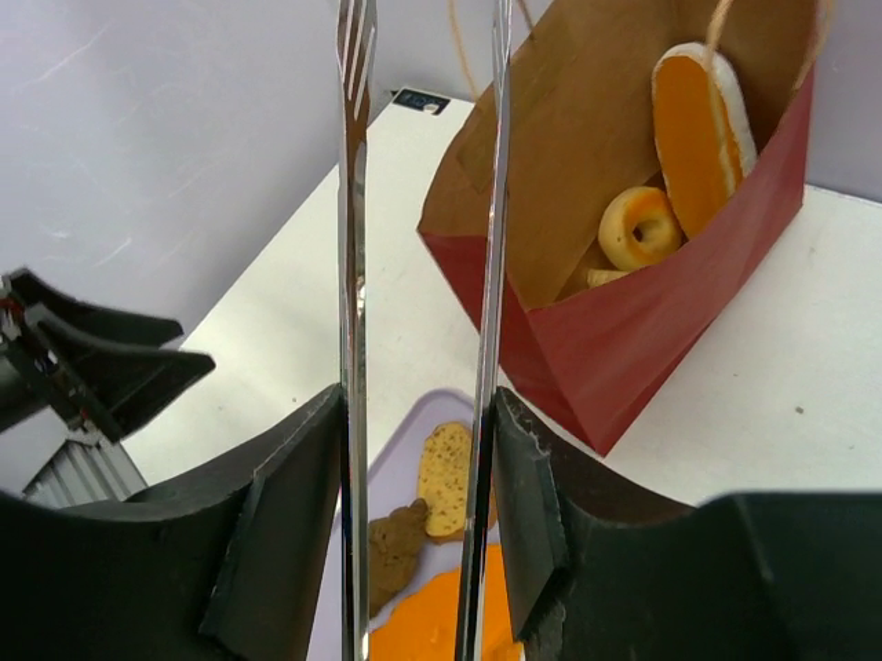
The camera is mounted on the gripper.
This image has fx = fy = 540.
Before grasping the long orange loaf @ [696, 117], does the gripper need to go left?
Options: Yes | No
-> No
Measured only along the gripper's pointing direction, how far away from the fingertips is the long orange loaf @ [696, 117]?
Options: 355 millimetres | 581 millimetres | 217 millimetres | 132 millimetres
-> 355 millimetres
